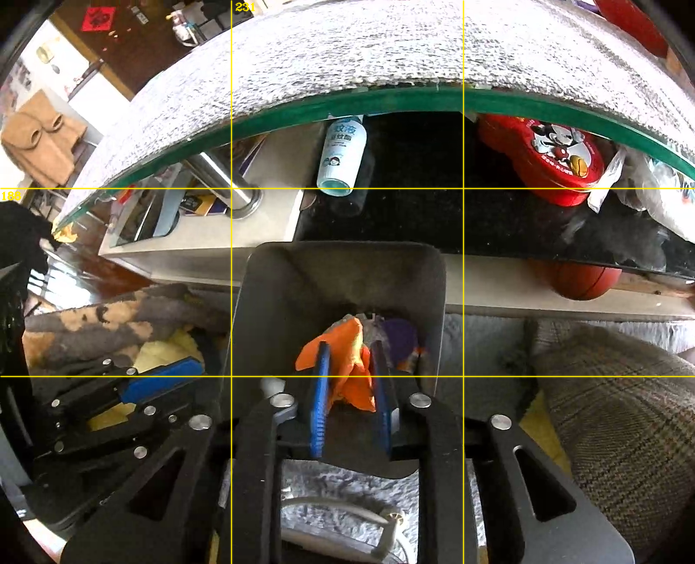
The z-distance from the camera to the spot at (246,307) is 24 centimeters.
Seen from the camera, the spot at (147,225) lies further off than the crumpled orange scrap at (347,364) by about 23 centimeters.
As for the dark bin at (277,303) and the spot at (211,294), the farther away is the spot at (211,294).
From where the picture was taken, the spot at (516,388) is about 32 centimeters away.
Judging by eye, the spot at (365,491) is 35 centimeters from the camera.
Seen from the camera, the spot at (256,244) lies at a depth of 28 centimeters.
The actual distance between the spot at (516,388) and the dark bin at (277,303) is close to 36 centimeters.
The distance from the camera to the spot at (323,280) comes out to 23 centimeters.
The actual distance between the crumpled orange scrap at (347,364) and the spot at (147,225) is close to 43 centimeters.
